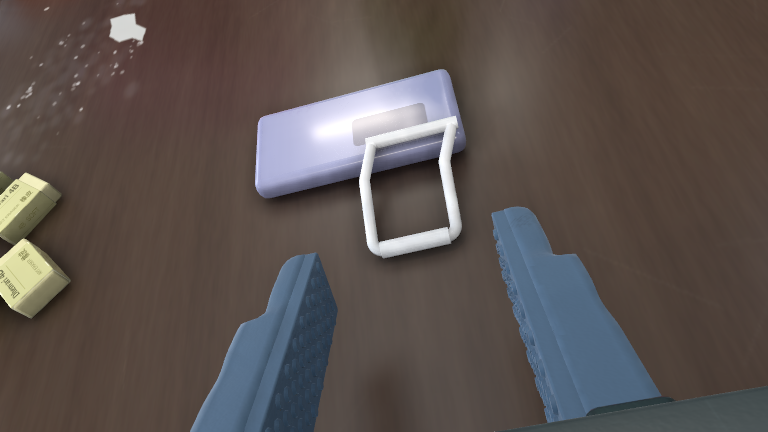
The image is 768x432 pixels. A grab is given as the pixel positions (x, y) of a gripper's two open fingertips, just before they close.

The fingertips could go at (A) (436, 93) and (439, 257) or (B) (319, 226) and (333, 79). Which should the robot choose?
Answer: B

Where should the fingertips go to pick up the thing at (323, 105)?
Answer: [[323, 206], [344, 90]]

